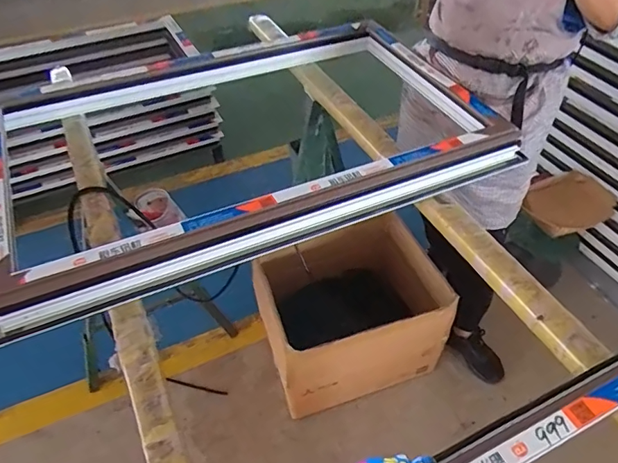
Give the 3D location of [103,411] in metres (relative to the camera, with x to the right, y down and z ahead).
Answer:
(-0.677, 0.595, 1.530)

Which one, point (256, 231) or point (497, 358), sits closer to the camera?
point (256, 231)

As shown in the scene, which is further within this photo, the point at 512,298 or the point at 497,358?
the point at 497,358

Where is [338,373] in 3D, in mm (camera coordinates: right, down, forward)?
(84, 410, 1320)

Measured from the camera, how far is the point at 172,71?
3.747 feet

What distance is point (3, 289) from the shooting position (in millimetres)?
664

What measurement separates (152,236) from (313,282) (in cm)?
95.5

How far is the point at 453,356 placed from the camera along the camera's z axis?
1542 mm

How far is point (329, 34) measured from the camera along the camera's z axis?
1.257m

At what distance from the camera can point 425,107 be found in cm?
124.5

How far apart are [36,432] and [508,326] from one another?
1.557 m

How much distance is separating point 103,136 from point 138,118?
0.164m

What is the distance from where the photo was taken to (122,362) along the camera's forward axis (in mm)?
661

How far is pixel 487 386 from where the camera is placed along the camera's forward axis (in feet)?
4.982

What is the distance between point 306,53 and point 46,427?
1.407m

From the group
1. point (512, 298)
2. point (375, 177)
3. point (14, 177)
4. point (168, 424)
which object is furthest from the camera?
point (14, 177)

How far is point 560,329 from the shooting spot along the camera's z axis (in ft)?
2.270

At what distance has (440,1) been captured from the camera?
1.093m

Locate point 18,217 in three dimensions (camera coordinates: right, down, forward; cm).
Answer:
(-127.8, -5.6, 209.6)

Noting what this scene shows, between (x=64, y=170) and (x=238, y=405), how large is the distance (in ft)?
4.155

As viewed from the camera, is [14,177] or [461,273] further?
[14,177]

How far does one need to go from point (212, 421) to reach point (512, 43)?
133.8 centimetres

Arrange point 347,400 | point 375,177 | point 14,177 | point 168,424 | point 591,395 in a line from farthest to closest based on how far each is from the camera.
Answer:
point 14,177
point 347,400
point 375,177
point 168,424
point 591,395
